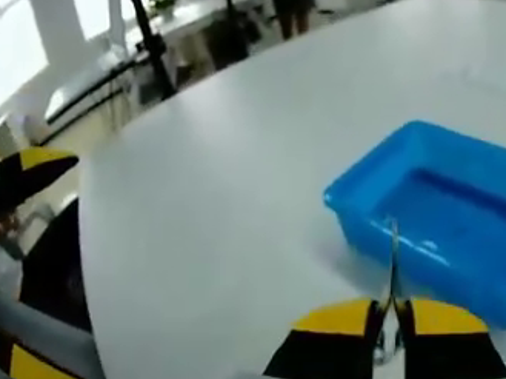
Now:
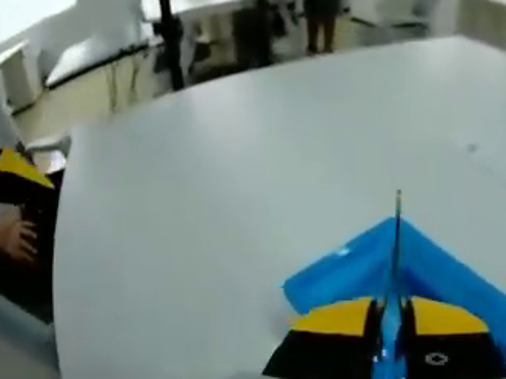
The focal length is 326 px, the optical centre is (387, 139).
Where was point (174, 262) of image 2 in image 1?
[204, 229]
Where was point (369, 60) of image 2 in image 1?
[349, 28]
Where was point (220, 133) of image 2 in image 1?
[224, 114]
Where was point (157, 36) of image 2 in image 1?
[141, 52]
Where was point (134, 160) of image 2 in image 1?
[145, 160]
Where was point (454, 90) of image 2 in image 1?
[435, 33]
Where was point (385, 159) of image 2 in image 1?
[386, 96]
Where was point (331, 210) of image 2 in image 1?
[347, 145]
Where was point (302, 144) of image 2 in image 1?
[305, 102]
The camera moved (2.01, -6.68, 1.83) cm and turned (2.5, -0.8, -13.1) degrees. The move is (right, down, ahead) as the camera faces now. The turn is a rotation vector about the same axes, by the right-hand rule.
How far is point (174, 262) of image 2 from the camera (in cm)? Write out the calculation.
In image 1: (204, 229)
Lens distortion: too large to triangulate
Depth ≈ 26.5 cm
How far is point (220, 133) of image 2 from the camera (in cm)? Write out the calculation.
In image 1: (224, 114)
Lens distortion: too large to triangulate
Depth ≈ 46.9 cm
